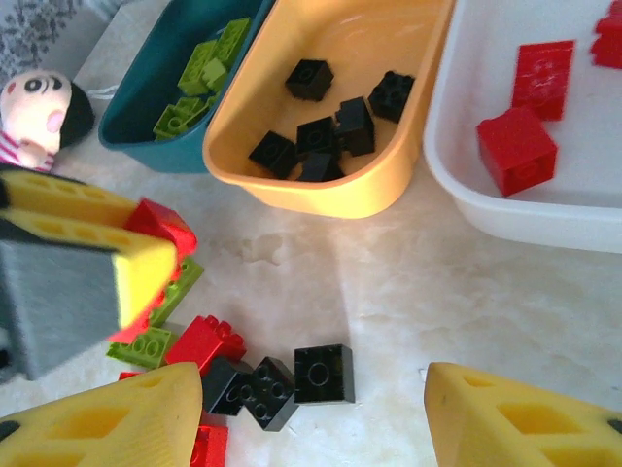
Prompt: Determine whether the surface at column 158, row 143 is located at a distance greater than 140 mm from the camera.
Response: Yes

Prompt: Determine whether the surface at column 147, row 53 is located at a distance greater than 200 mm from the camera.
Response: Yes

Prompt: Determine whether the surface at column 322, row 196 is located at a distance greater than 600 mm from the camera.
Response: No

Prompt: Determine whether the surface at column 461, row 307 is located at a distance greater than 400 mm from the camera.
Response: No

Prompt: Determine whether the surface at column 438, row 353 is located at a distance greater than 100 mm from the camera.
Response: Yes

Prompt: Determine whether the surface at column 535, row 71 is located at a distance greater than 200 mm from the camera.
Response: Yes

